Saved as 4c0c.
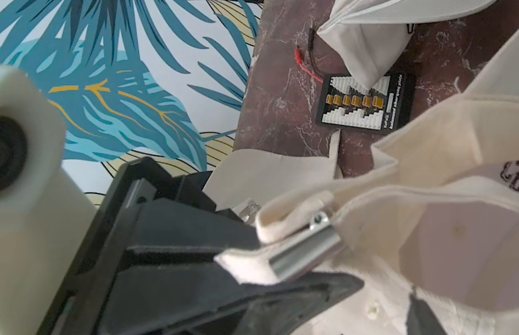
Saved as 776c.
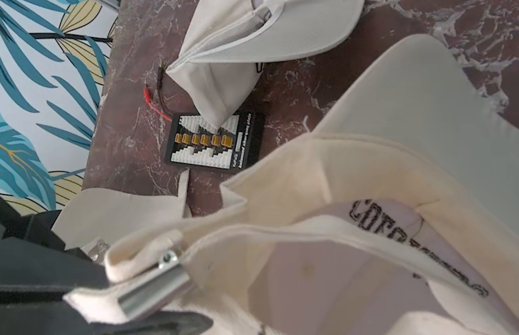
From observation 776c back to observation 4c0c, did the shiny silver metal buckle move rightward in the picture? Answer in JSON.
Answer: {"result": "yes"}
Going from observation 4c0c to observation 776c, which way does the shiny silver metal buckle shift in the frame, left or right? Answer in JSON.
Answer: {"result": "left"}
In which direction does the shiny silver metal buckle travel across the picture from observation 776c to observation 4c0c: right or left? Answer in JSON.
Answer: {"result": "right"}
